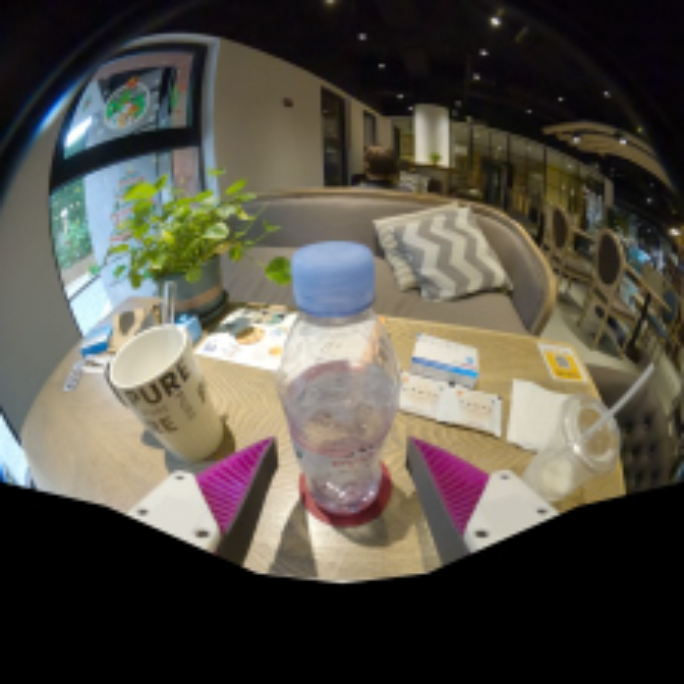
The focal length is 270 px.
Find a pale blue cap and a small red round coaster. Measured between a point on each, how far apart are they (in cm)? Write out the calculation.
Pale blue cap: pixel (328, 279), depth ≈ 9.1 cm
Small red round coaster: pixel (367, 514), depth ≈ 20.6 cm
Gap across the image ≈ 18.3 cm
Depth gap = 20.6 − 9.1 = 11.5 cm
Straight-line distance = √(gap across the image² + depth gap²) = √(18.3² + 11.5²) = 21.6 cm
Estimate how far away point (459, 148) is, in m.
4.105
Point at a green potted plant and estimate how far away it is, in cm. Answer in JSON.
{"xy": [184, 242], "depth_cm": 35.3}
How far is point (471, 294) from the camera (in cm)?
96.8
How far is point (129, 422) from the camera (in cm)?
27.0
